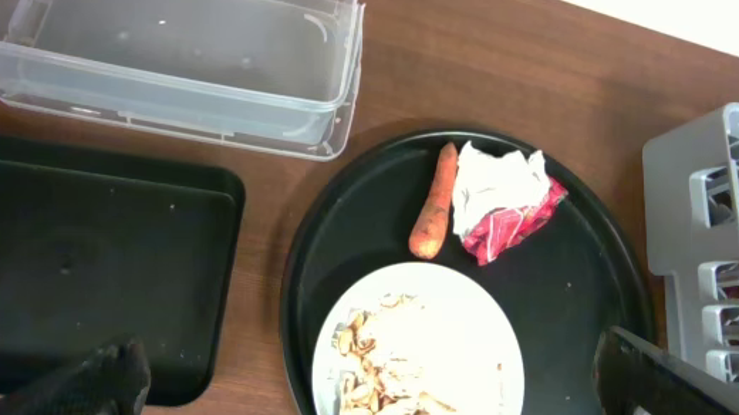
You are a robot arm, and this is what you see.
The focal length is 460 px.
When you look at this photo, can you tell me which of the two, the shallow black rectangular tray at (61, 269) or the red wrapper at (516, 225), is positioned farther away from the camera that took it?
The red wrapper.
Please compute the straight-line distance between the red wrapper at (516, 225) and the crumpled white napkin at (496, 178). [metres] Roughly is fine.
Approximately 0.05 m.
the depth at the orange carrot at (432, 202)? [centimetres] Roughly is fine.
Approximately 44 cm.
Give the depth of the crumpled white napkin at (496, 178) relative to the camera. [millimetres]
Approximately 460 mm.
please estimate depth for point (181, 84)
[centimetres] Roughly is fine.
Approximately 34 cm.
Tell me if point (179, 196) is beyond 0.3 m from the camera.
Yes.
